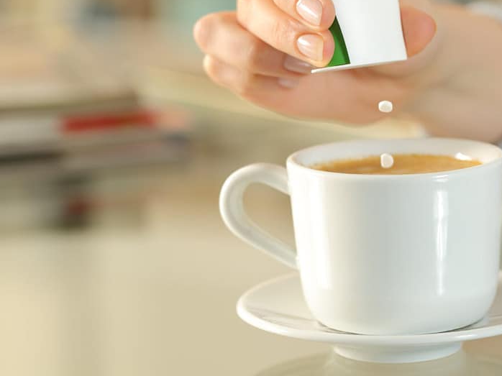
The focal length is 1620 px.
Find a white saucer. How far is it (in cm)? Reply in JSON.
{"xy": [400, 348], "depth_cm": 62.7}
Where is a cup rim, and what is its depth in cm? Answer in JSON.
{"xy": [401, 177], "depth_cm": 61.7}
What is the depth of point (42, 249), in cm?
81.0
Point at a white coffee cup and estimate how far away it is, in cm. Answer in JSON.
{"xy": [385, 234], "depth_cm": 62.4}
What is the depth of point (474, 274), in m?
0.634
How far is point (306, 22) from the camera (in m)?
0.645
